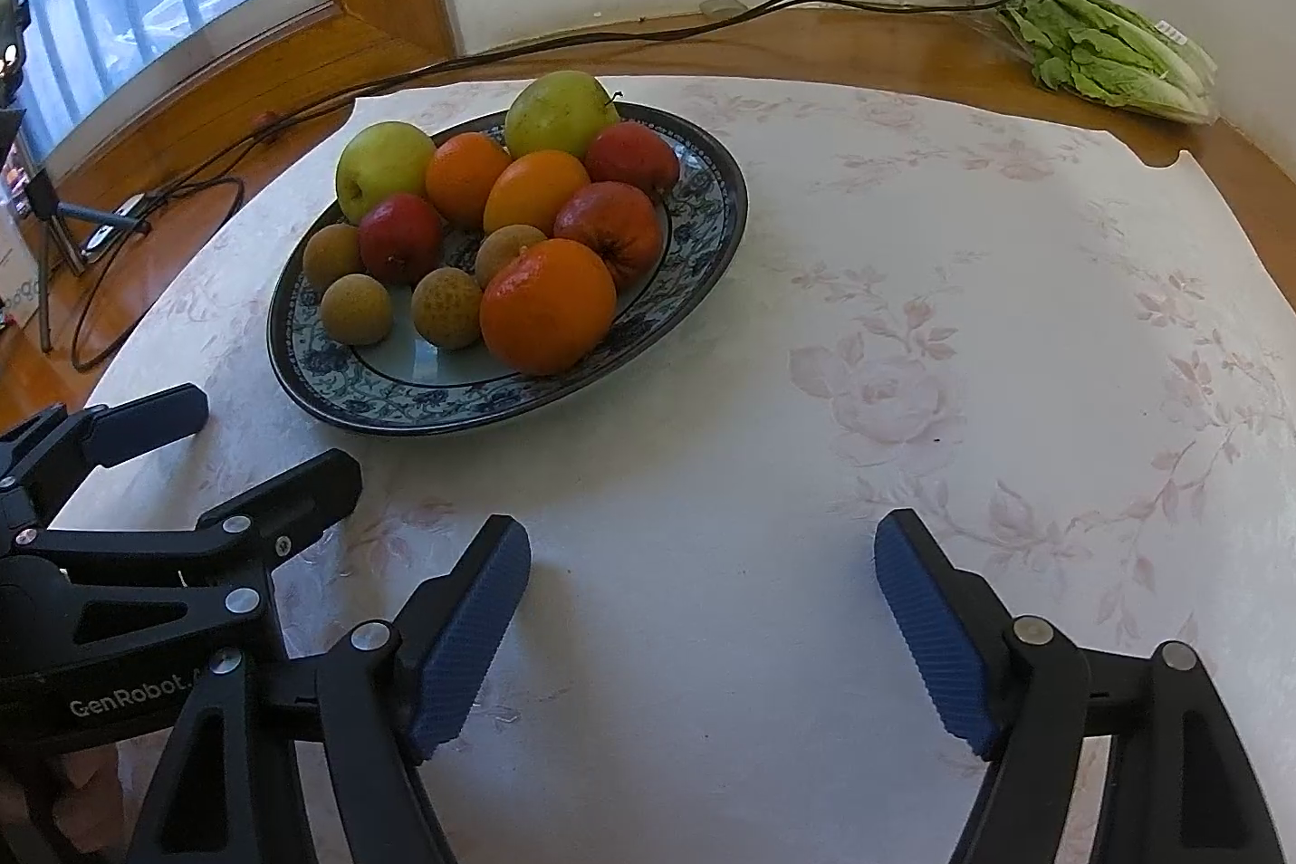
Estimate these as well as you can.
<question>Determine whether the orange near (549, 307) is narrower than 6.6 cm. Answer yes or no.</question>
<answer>yes</answer>
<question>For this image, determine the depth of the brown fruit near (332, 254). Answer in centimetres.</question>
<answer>15.8 cm</answer>
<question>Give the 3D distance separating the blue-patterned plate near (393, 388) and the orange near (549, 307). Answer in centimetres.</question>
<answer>6.1 cm</answer>
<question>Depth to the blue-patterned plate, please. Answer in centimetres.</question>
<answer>14.5 cm</answer>
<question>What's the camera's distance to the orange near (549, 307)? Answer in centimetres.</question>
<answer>12.6 cm</answer>
